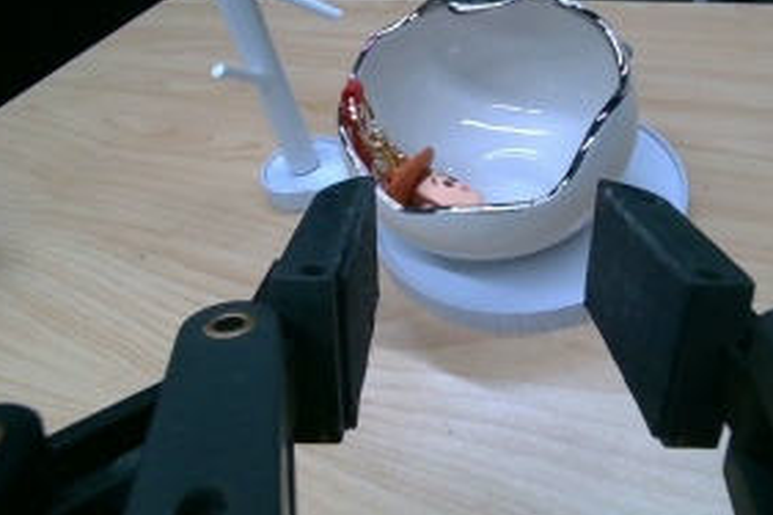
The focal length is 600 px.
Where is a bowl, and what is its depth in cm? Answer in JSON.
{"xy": [488, 122], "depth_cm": 32.5}
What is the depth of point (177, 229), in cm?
38.3
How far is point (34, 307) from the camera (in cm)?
35.8
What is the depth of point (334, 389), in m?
0.079
